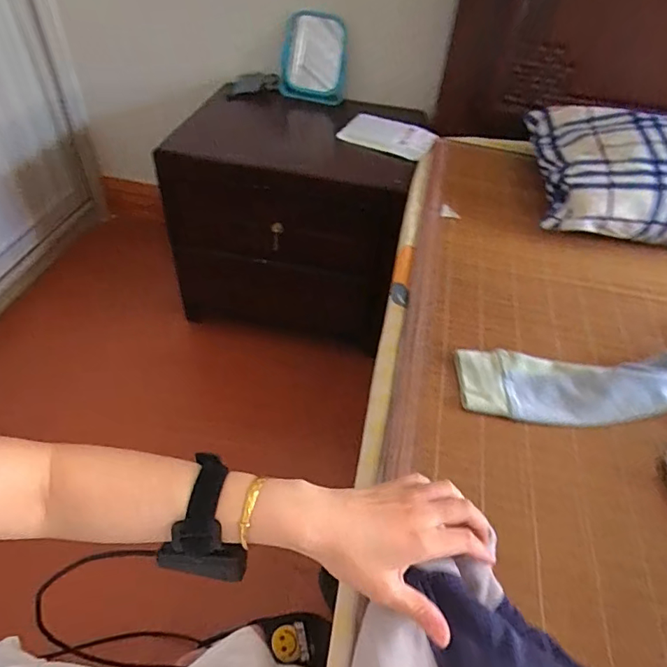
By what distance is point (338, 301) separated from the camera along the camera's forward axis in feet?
3.899

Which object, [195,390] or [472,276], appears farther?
[195,390]

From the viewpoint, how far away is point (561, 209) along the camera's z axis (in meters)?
0.804

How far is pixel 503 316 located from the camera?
67.0cm

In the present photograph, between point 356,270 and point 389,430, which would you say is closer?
point 389,430

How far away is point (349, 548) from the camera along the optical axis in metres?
0.352

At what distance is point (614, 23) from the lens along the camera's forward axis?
93.4 cm

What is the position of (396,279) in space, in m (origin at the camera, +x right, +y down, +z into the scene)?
(0.095, -0.082, 0.719)

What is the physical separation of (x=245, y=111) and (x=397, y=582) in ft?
3.746

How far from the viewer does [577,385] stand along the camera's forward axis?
0.573m

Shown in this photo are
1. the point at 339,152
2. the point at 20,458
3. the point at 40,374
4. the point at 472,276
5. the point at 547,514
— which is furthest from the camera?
the point at 40,374

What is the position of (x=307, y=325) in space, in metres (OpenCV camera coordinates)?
(-0.068, -0.021, 1.249)

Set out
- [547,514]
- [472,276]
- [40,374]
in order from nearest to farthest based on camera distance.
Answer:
[547,514] < [472,276] < [40,374]

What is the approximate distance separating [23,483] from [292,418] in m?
1.002

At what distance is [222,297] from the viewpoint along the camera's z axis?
4.097ft

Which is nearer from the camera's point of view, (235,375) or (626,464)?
(626,464)

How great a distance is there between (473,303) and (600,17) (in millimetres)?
694

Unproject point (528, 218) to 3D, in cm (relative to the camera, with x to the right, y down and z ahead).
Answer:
(34.0, -20.1, 83.3)

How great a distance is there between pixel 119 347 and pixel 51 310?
18.7cm

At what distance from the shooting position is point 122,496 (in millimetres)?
362

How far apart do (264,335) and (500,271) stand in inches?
27.98

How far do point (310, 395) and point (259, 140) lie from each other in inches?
27.58

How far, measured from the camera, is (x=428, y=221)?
82.5cm
